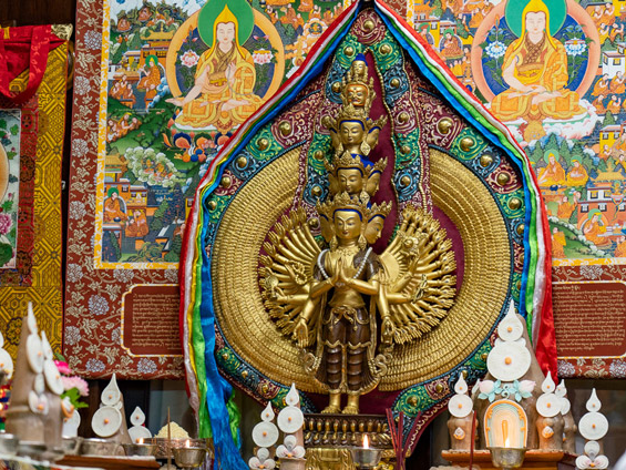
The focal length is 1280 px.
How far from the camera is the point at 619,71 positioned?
762cm

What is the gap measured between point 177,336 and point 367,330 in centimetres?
138

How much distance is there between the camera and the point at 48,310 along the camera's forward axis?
8.15m

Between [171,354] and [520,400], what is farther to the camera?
[171,354]

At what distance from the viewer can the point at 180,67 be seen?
830 centimetres

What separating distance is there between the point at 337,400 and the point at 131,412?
5.39ft

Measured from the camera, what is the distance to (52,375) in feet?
16.8

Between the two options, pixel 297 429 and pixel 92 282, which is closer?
pixel 297 429

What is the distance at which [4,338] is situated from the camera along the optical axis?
26.8ft

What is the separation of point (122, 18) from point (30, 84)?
2.44 ft

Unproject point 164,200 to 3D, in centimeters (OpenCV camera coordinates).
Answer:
(-95, -22, 816)

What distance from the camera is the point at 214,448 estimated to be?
7.27 meters

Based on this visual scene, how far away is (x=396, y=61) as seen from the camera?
25.1ft

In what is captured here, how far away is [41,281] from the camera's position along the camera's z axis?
819 centimetres

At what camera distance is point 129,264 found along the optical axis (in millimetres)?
8126

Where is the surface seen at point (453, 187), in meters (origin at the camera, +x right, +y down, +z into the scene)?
(0.82, -0.27, 7.43)

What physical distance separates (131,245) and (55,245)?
1.62 ft

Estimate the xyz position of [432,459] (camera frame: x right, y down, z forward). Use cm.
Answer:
(71, 134, 761)

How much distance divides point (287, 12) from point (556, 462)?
3.41 meters

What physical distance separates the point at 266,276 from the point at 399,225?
0.85 metres

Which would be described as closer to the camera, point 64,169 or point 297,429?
point 297,429
